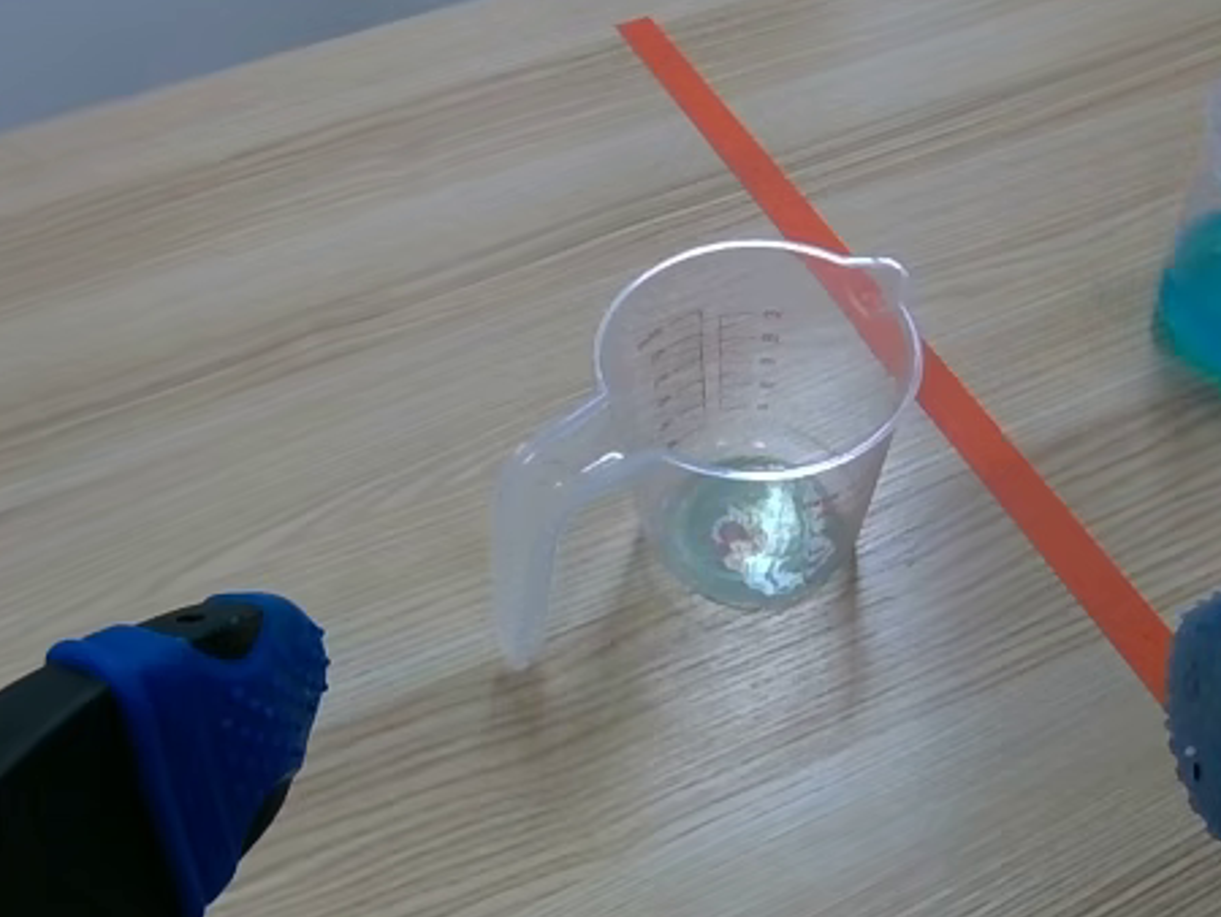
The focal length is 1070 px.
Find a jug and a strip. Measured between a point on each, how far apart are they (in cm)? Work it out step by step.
Jug: at (752, 362), depth ≈ 35.8 cm
Strip: at (1127, 619), depth ≈ 35.1 cm
Difference in the image plane ≈ 15.0 cm
Depth difference = 35.8 - 35.1 = 0.7 cm
Distance = √(difference in the image plane² + depth difference²) = √(15.0² + 0.7²) = 15.0 cm
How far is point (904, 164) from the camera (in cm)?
48.5
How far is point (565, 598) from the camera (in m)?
0.367
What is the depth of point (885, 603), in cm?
35.9
